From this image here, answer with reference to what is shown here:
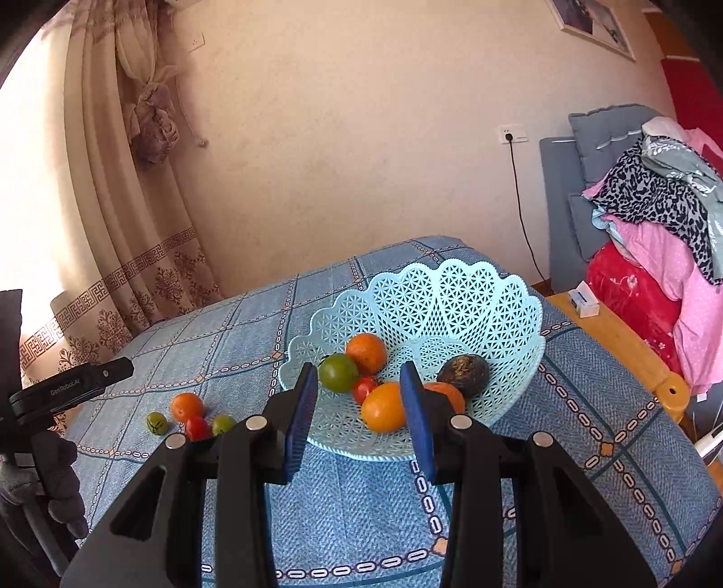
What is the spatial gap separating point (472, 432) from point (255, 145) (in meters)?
1.242

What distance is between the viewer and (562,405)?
6.27 inches

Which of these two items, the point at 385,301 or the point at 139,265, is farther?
the point at 139,265

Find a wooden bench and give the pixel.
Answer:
[624,344]

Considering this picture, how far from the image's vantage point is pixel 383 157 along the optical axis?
107.2cm

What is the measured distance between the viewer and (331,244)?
1.213 m

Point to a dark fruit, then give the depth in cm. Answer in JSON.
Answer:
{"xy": [463, 374], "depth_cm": 19.0}

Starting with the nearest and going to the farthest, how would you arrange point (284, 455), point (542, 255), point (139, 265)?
1. point (284, 455)
2. point (139, 265)
3. point (542, 255)

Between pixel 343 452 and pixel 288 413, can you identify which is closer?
pixel 288 413

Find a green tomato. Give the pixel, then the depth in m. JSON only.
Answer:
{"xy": [338, 372], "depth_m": 0.231}

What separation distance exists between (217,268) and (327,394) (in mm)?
1191

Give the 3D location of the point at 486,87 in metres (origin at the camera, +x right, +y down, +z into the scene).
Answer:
(0.607, -1.002, 0.933)

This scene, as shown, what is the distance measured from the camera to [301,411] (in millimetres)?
90

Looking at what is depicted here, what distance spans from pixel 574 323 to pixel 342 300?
0.856ft

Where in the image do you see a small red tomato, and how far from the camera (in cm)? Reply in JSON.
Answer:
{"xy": [363, 388], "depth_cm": 22.4}

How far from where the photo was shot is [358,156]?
1.061 m

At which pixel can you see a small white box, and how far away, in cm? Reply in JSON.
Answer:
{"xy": [584, 302], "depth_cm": 78.6}

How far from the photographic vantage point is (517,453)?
0.215ft

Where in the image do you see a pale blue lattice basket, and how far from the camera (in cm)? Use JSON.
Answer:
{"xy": [475, 294], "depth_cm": 26.1}

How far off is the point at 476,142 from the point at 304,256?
38.16 inches

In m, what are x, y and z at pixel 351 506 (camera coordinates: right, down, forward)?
(-0.005, 0.144, 0.154)

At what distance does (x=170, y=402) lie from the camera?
30.7 centimetres

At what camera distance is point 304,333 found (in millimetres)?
369
